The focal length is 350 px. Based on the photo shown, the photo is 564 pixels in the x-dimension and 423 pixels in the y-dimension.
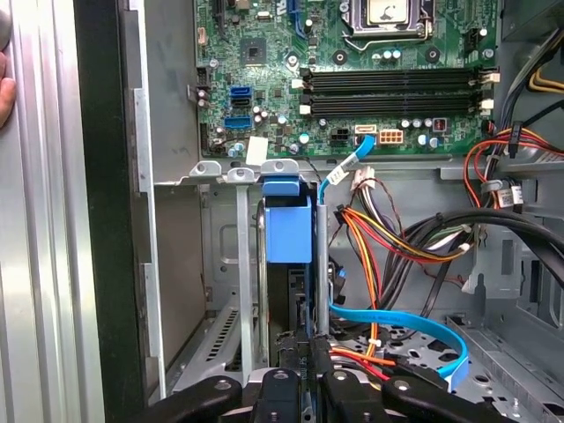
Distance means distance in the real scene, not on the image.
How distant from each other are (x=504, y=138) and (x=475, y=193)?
48mm

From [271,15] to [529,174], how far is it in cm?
23.2

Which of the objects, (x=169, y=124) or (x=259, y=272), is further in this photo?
(x=169, y=124)

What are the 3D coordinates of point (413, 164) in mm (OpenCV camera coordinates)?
(114, -45, 301)

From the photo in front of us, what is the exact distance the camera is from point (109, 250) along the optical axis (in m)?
0.150

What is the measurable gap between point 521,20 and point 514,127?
0.088 meters

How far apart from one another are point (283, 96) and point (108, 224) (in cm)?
19.3

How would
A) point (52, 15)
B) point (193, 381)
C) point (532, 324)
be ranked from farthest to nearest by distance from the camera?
point (52, 15) → point (532, 324) → point (193, 381)

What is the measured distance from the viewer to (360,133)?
11.36 inches

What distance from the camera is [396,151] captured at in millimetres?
293

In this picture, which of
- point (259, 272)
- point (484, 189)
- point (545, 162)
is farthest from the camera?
point (484, 189)

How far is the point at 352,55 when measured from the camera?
287 mm

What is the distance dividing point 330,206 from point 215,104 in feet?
0.438

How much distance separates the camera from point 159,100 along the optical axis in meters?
0.227

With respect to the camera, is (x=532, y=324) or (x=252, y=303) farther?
(x=532, y=324)

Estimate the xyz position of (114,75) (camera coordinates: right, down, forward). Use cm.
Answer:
(-6.9, -5.8, 14.3)

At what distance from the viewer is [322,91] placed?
28.4 centimetres

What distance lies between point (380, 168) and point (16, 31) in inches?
13.84

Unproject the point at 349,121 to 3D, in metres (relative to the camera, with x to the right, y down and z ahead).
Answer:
(0.057, -0.079, 0.292)

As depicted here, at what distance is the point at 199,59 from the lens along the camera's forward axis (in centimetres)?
29.4

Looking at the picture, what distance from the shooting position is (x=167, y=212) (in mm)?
237

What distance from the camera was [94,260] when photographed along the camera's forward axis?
0.493 ft

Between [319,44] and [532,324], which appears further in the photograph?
[319,44]
